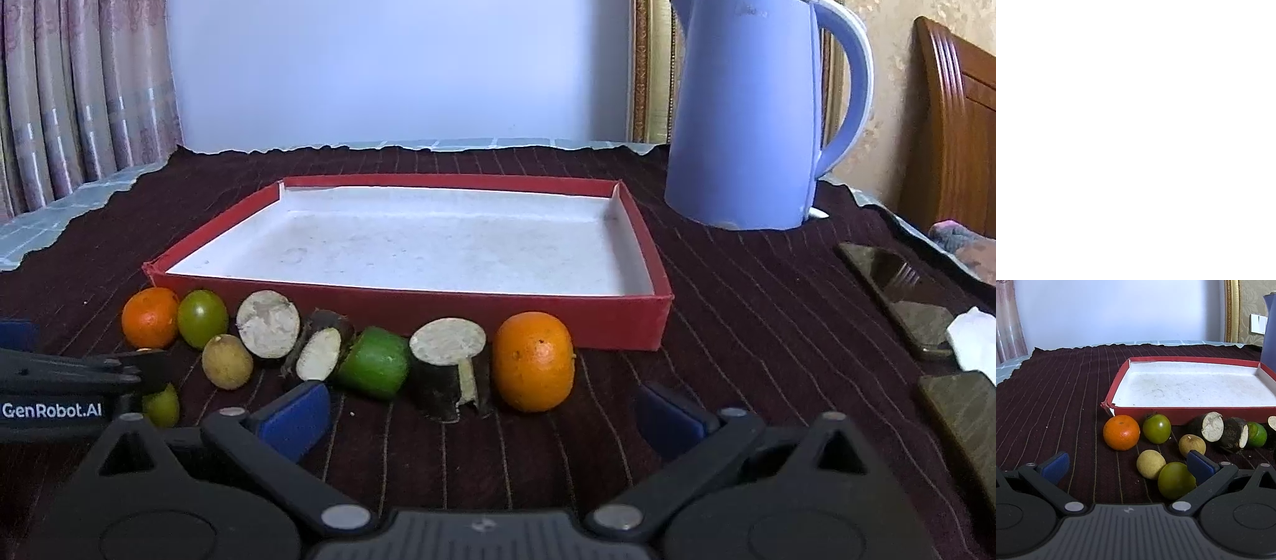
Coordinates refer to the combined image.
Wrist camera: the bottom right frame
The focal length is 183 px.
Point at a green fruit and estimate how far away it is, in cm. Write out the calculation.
Location: (1157, 428)
Opposite edges: (1146, 418), (1168, 439)
Size in the image = √((1168 − 1146)² + (439 − 418)²) = 30 px
Physical size ≈ 3.5 cm
Distance from the camera = focal length × physical size / size in the image = 183 × 3.5 / 30 = 21.4 cm
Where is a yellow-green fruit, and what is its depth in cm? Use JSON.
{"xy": [1175, 480], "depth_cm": 14.0}
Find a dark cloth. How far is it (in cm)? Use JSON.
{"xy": [1044, 405], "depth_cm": 31.2}
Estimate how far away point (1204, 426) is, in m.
0.182
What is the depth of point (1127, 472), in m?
0.180
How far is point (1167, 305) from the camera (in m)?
0.790
